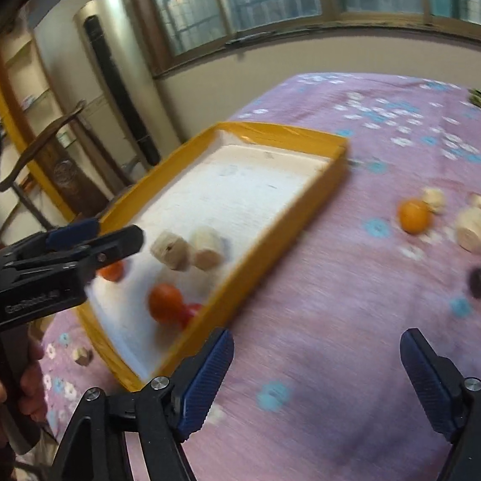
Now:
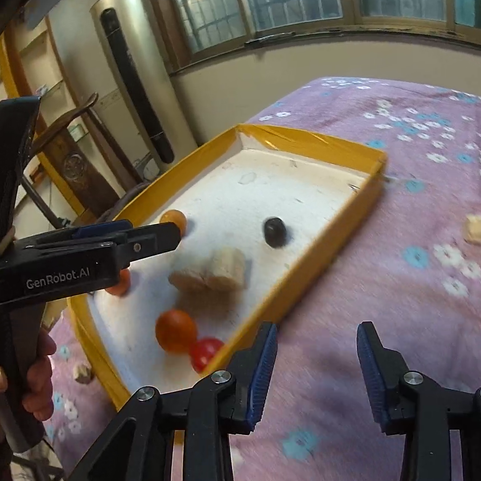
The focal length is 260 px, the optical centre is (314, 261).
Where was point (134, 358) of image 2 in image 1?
[128, 334]
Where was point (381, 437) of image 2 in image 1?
[349, 388]
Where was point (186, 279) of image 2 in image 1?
[174, 259]
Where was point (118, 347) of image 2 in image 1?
[114, 325]
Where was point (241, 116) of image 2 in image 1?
[222, 115]
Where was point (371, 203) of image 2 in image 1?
[336, 184]
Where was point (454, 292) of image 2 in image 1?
[413, 256]
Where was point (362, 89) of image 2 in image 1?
[335, 83]
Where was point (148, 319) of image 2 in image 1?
[141, 297]
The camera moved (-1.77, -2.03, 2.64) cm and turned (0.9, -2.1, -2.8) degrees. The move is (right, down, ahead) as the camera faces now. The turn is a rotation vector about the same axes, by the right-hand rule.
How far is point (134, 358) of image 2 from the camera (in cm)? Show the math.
Match in image 1: (128, 334)
Lens distortion: too large to triangulate
Estimated depth: about 17.7 cm
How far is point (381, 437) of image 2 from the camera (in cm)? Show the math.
Match in image 1: (349, 388)
Lens distortion: too large to triangulate
Estimated depth: about 12.8 cm
